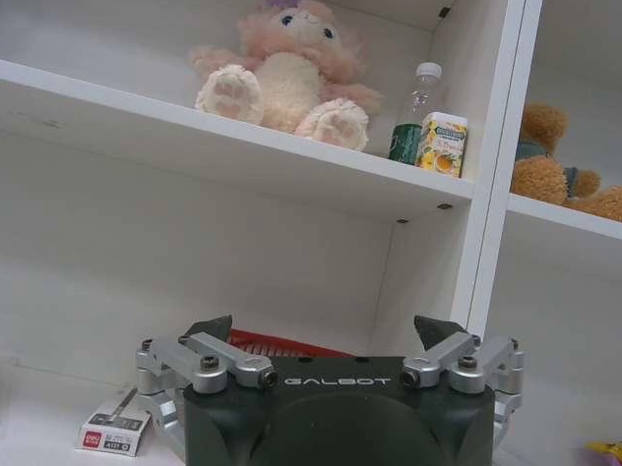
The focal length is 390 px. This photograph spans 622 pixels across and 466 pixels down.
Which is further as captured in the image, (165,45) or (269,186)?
(165,45)

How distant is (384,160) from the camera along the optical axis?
0.379 meters

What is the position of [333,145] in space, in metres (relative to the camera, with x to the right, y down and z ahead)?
(0.021, -0.084, 0.374)

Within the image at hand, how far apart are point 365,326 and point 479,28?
0.435m

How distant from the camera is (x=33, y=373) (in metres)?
0.526

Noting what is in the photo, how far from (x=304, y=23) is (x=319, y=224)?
282 millimetres

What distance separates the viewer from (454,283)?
38.2 cm

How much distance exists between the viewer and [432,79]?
508 mm

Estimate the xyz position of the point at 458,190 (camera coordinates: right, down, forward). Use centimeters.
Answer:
(14.7, -4.3, 38.6)

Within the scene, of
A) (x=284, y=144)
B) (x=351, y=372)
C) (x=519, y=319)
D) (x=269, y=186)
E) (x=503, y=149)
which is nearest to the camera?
(x=351, y=372)

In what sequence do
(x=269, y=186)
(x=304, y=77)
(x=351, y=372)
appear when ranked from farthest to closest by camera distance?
(x=269, y=186), (x=304, y=77), (x=351, y=372)

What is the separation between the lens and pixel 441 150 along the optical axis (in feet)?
1.386

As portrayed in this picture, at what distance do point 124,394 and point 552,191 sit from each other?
0.550 meters

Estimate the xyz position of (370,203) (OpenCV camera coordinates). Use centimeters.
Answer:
(7.8, -3.8, 50.8)

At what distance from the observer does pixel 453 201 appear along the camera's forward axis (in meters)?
0.408

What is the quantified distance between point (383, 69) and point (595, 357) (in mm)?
599

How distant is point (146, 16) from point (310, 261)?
18.37 inches

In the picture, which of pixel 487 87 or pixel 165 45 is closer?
pixel 487 87

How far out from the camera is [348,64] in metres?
0.538

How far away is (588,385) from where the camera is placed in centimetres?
63.9

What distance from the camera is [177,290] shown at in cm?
57.3

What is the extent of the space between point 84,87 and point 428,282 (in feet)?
1.326

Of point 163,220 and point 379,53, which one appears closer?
point 163,220
